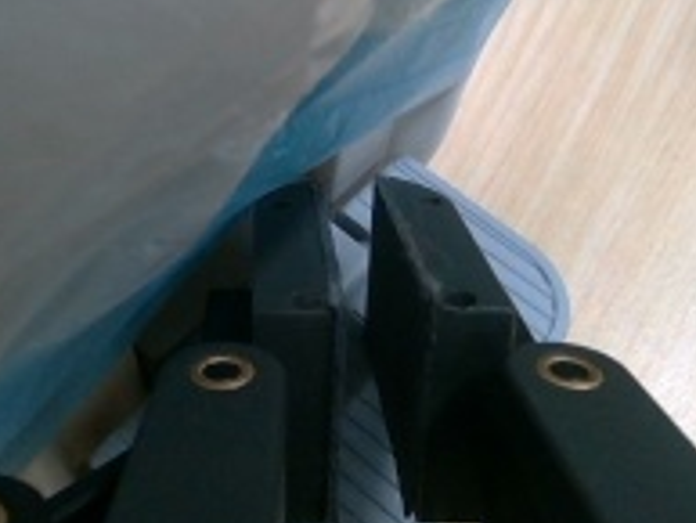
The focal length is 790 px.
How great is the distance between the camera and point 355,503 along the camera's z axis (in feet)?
0.309

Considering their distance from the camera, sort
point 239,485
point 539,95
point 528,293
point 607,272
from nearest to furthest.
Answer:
point 239,485, point 528,293, point 607,272, point 539,95

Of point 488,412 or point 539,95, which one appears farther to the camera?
point 539,95

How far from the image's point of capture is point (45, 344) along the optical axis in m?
0.089

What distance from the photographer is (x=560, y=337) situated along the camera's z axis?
10.8 cm

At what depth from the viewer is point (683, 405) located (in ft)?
0.414

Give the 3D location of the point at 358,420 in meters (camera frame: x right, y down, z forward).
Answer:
(0.001, 0.019, 0.099)

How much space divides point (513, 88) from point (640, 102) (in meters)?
0.025

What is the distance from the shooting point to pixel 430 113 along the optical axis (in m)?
0.126

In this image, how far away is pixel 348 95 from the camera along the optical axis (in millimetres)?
96

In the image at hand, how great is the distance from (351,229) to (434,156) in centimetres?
3.8

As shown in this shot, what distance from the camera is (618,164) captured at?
0.499 feet

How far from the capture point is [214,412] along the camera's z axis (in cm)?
6.2

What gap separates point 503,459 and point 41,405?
0.189 ft

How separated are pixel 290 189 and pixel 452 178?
0.054 m

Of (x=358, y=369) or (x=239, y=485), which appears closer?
(x=239, y=485)

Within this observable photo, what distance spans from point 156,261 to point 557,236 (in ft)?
0.257

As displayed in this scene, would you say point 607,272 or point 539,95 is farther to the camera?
point 539,95

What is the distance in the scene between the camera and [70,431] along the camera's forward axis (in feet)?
0.338

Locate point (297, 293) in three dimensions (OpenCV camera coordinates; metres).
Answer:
(-0.005, 0.003, 0.078)

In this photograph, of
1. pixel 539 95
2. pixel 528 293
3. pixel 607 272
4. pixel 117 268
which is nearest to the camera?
pixel 117 268

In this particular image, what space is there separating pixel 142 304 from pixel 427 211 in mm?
36

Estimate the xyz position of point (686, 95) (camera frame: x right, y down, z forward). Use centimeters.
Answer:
(6.9, -3.4, 16.3)
